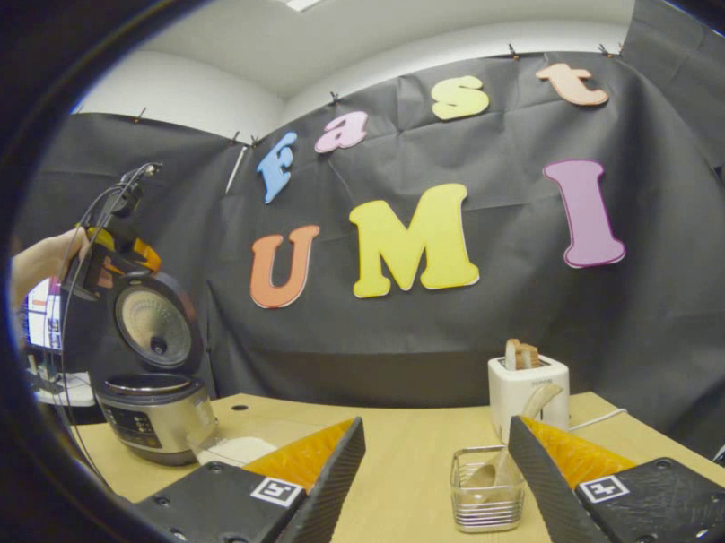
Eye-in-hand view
* **closer to camera (the point at x=214, y=357 vs the point at x=598, y=214):** The point at x=598, y=214
* **the point at x=445, y=124 behind the point at x=634, y=364 (depth):** 396mm
* **the point at x=580, y=237 distance from lens:** 544mm
* **depth at the point at x=368, y=187:** 917mm
* **depth of the point at x=360, y=484:** 340mm
